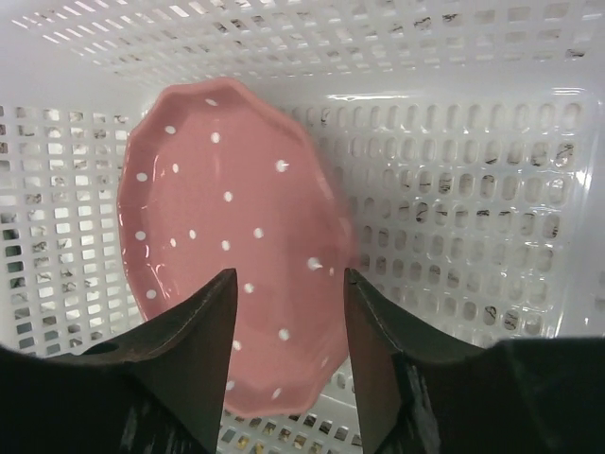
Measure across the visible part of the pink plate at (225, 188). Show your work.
Actual size ≈ 19.3 cm
Edge pixels: (224, 78), (251, 417)
Size in the image = √((251 − 224)² + (417 − 78)²) = 340 px
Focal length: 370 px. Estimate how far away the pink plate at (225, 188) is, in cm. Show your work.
Depth = focal length × actual size / size in the image = 370 × 19.3 / 340 = 21.0 cm
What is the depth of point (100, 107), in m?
0.243
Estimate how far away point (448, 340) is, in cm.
7.6
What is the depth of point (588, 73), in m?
0.148
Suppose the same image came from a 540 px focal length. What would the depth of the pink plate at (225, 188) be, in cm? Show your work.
Depth = focal length × actual size / size in the image = 540 × 19.3 / 340 = 30.7 cm
